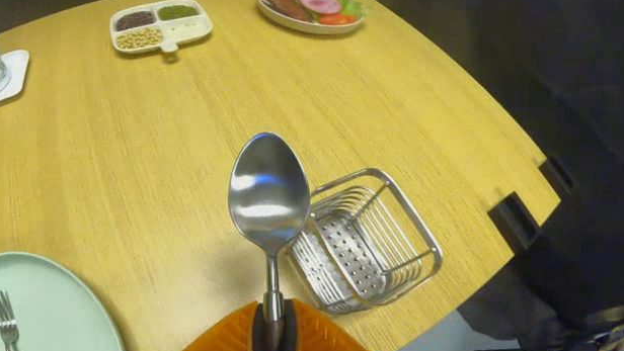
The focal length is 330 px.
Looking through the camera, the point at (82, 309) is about 19.5 centimetres away.
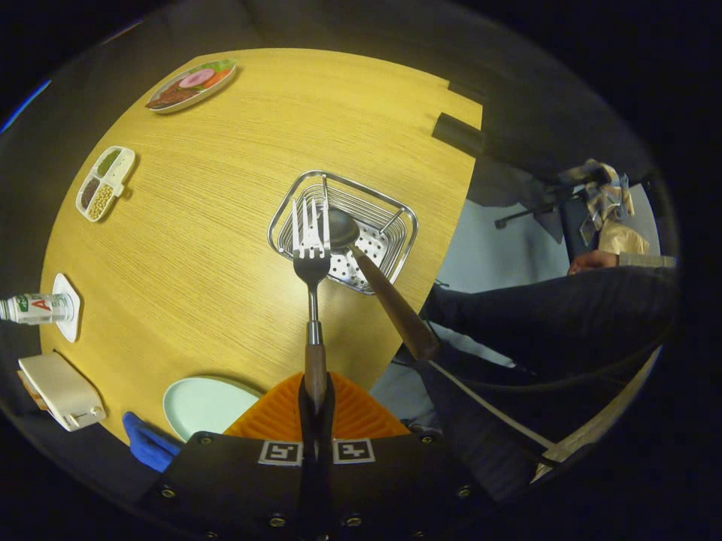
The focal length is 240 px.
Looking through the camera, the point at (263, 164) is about 25.1 centimetres away.
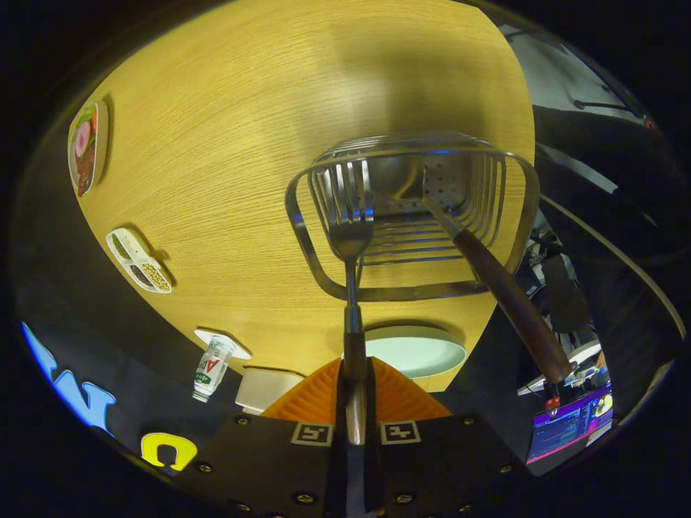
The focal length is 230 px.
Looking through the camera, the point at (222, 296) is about 32.8 centimetres away.
